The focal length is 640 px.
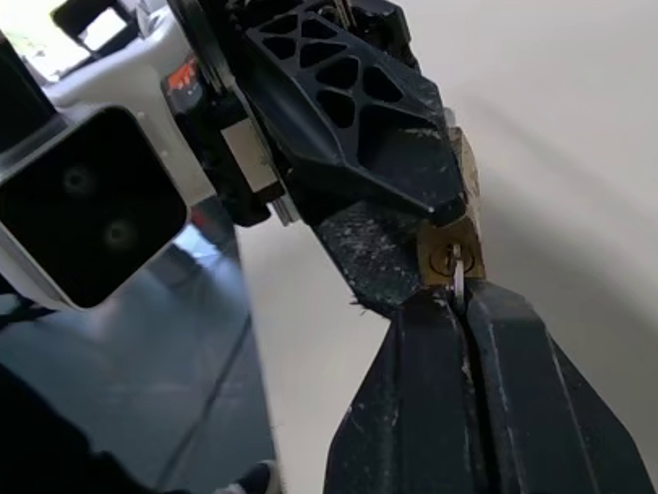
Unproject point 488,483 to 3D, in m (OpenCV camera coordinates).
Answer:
(0.015, 0.022, 0.060)

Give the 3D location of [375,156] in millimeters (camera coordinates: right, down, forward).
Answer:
(7, -14, 96)

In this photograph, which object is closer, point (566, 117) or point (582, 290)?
point (582, 290)

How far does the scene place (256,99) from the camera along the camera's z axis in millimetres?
123

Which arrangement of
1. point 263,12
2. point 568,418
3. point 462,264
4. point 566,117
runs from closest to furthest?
point 568,418 → point 462,264 → point 263,12 → point 566,117

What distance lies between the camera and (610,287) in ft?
0.711

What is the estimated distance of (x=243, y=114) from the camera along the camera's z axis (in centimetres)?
14.3

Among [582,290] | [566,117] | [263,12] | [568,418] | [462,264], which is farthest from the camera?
[566,117]

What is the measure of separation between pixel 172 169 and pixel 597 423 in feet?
0.425

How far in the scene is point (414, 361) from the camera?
2.79 inches

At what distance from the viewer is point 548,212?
25.5 cm

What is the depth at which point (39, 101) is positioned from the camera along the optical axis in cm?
14.4

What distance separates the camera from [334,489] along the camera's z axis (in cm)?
6.1

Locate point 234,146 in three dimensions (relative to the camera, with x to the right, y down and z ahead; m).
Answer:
(-0.021, -0.023, 0.149)

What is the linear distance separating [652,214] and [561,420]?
0.626 ft

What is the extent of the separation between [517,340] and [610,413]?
1.3 cm

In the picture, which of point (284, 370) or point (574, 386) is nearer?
point (574, 386)

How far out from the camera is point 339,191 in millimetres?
100

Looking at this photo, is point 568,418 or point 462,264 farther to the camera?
point 462,264

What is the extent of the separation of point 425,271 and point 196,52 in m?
0.069

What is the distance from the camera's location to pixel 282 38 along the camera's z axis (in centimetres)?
12.1

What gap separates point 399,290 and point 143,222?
78mm

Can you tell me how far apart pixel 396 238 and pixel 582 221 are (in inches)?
5.94
